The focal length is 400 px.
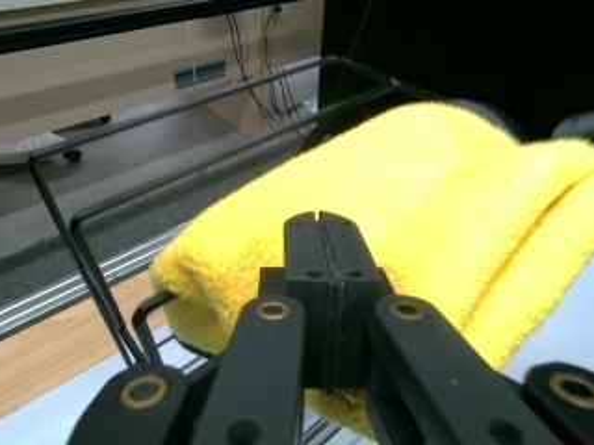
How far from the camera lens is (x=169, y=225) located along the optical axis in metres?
1.46

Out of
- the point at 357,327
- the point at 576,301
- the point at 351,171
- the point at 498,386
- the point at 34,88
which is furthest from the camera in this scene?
the point at 34,88

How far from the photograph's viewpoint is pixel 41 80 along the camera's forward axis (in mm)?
1119

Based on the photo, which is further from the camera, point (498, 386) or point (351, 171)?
point (351, 171)

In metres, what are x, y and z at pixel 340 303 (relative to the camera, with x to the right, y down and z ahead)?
(0.008, 0.015, 0.077)

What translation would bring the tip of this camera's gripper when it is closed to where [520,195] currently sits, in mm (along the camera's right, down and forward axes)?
(65, -16, 13)

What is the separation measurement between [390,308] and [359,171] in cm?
7.8

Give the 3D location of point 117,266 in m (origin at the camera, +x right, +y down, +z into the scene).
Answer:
(-0.594, 0.145, 1.304)

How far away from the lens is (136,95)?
4.388 ft

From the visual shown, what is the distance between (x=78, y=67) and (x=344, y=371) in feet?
4.47

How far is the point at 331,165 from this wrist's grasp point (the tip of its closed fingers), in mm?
42

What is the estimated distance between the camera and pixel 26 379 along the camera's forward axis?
0.37 m

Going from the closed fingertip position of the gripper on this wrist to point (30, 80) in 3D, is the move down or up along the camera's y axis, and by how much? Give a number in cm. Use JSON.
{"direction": "up", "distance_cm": 41.2}

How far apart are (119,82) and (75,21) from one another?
0.48m

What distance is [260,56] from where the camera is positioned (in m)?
1.57

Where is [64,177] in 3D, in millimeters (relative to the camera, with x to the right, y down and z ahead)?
(-922, -180, 1541)

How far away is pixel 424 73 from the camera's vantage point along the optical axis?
4.718ft

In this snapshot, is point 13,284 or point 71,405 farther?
point 13,284

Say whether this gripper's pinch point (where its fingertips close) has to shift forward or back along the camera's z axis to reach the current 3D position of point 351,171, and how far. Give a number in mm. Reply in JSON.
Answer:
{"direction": "forward", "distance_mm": 28}

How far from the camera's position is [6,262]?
1.24m

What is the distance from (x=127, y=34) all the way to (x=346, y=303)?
1.38 metres

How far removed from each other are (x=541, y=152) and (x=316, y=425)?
0.29 m

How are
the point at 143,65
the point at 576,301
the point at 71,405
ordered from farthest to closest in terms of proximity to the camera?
the point at 143,65, the point at 576,301, the point at 71,405

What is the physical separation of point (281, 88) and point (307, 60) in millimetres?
162

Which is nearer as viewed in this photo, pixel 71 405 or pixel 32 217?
pixel 71 405

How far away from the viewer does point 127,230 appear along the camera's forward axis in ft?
4.67

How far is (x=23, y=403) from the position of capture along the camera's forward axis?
0.36 m
